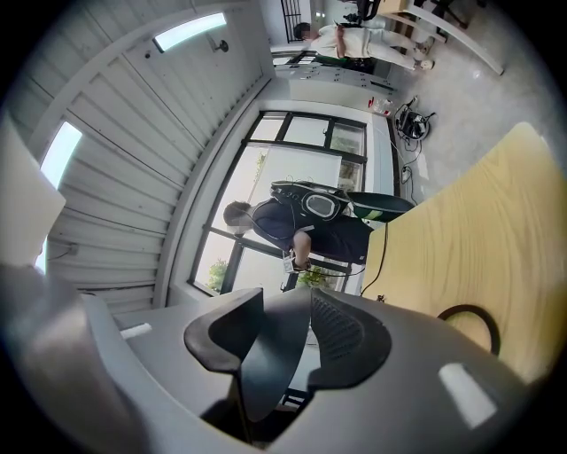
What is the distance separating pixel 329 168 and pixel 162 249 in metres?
2.812

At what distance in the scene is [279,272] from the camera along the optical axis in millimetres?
1696

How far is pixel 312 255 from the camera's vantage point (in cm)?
170.2

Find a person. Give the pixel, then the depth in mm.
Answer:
(306, 232), 675 mm

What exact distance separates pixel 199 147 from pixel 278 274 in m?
2.267

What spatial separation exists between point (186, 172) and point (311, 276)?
2.331m

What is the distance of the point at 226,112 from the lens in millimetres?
1934

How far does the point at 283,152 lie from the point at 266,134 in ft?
2.259

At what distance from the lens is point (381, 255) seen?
43.5cm

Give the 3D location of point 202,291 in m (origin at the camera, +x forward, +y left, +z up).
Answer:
(1.697, 1.238, -0.992)

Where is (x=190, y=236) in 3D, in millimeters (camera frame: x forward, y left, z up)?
(1733, 1390, -167)

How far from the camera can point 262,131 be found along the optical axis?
2.376 m

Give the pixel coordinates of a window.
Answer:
[296, 168]

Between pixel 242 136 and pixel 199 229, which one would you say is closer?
pixel 199 229

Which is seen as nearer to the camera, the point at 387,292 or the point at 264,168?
the point at 387,292

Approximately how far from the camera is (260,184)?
2032 mm

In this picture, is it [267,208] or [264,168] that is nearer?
[267,208]

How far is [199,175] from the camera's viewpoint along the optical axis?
1728 mm

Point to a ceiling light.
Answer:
[190,31]

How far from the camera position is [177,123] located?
1.228 meters

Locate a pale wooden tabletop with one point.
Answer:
(496, 221)

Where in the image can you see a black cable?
(468,308)
